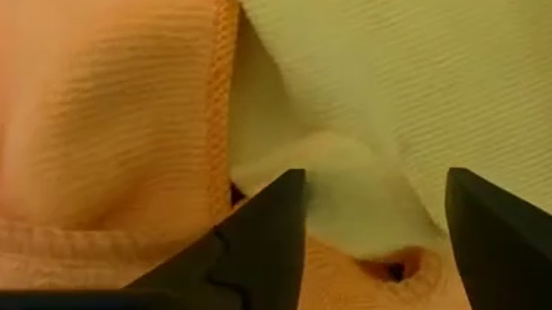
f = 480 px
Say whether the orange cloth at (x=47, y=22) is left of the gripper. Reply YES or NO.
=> YES.
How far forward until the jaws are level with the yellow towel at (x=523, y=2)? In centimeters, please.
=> Around 1.6 cm.
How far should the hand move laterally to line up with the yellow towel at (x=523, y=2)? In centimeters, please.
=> 3.4 cm right.
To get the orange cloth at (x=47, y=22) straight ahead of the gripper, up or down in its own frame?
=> Up.
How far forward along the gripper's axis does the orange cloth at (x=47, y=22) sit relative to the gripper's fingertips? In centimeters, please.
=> Around 0.9 cm.
